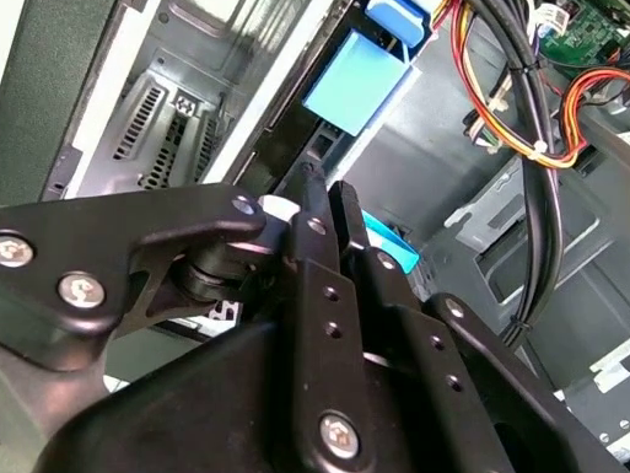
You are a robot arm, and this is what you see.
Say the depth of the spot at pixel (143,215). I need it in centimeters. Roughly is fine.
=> 9 centimeters
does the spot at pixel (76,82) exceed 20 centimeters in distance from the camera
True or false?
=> False
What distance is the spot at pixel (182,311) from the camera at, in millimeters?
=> 112 millimeters
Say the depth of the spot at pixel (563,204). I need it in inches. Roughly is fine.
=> 11 inches
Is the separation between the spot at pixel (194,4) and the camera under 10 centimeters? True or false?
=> False
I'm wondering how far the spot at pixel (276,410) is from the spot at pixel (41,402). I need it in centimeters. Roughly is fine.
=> 3 centimeters
